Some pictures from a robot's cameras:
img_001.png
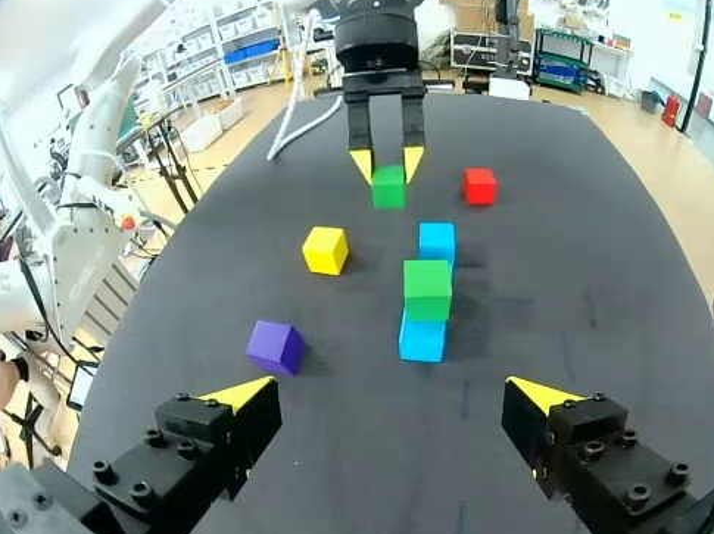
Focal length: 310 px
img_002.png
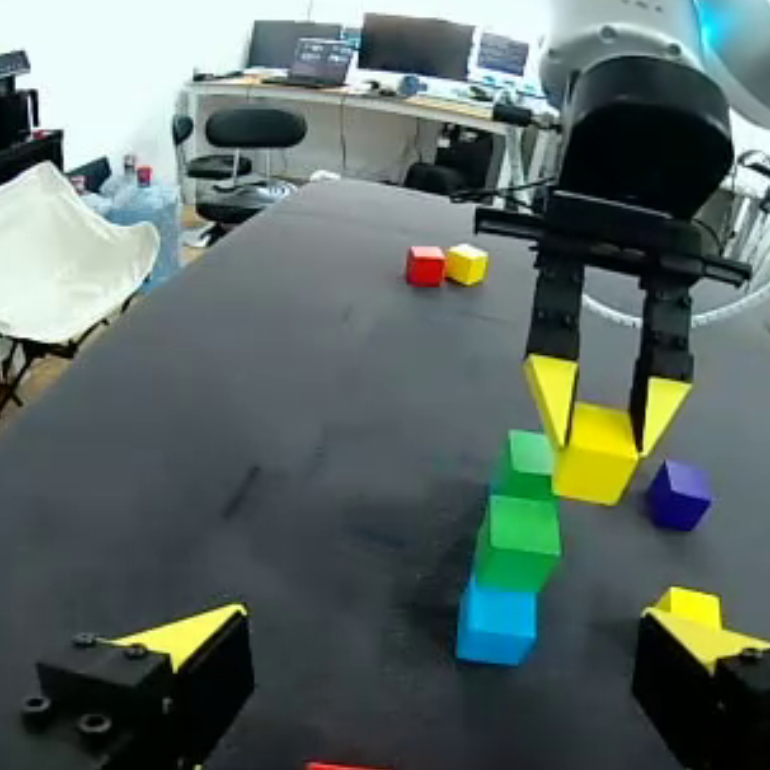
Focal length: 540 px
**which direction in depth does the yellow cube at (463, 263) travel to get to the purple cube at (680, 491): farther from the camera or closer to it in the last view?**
closer

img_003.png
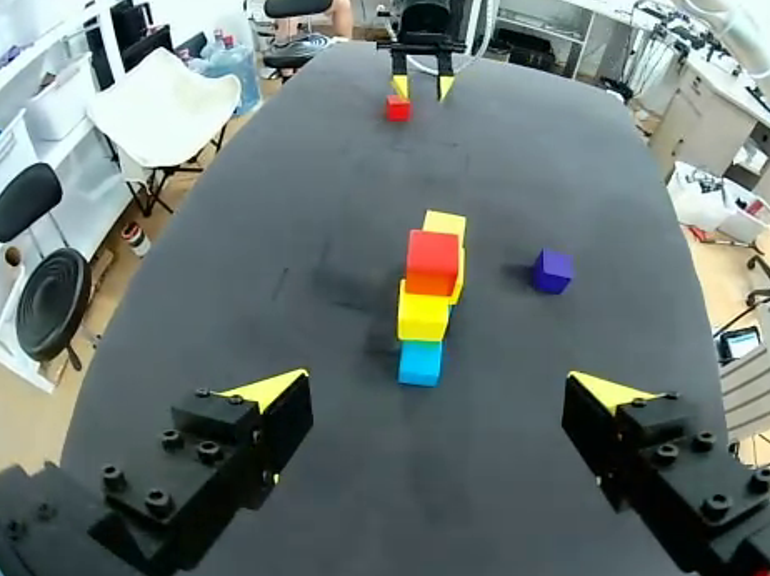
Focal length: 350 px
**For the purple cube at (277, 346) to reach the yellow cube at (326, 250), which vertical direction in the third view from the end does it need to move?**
up

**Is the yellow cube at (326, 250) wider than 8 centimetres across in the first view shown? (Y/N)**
N

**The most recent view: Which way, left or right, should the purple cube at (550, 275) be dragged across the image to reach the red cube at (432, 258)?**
left

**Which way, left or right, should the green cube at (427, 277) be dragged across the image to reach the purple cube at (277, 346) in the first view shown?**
left

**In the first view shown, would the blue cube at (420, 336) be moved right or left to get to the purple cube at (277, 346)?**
left

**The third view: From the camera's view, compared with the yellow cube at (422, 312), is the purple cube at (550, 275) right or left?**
right

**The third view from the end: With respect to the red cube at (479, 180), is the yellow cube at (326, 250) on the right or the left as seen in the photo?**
left

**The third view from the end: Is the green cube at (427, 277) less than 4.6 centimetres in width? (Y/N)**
Y

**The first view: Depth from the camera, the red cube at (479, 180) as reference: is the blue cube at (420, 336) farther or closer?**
closer

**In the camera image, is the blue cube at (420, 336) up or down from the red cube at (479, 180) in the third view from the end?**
down

